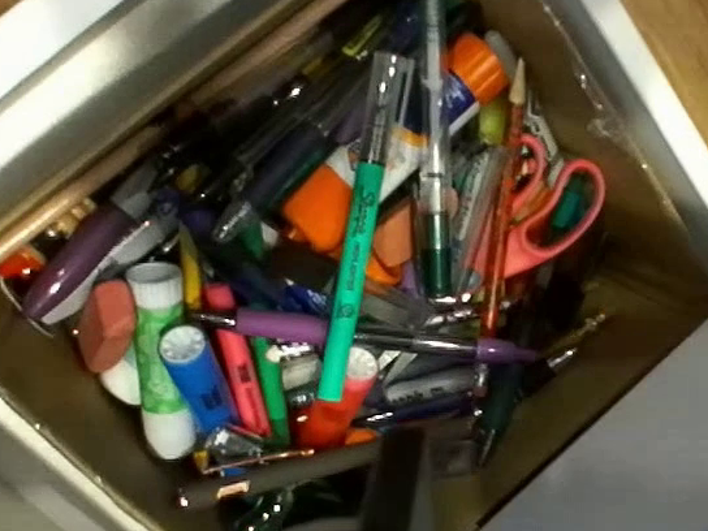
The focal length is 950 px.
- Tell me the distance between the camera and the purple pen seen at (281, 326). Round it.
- around 15 inches
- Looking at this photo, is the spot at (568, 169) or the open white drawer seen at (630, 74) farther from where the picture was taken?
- the spot at (568, 169)
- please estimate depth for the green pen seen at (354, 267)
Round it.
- around 14 inches
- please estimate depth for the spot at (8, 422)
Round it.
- around 17 inches
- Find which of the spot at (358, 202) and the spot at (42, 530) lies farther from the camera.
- the spot at (42, 530)
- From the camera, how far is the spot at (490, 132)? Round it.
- around 16 inches
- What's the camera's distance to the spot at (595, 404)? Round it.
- around 15 inches
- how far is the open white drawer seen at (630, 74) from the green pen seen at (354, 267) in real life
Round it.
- around 5 inches
